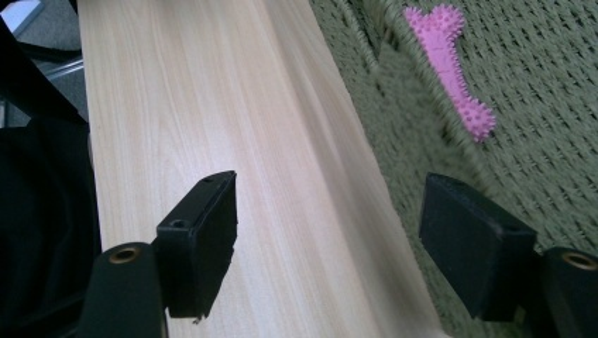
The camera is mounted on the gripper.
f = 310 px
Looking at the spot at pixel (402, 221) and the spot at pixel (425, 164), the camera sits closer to the spot at pixel (425, 164).
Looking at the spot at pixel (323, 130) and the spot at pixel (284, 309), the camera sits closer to the spot at pixel (284, 309).
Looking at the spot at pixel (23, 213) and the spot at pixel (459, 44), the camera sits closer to the spot at pixel (459, 44).
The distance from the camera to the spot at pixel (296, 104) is 26cm.
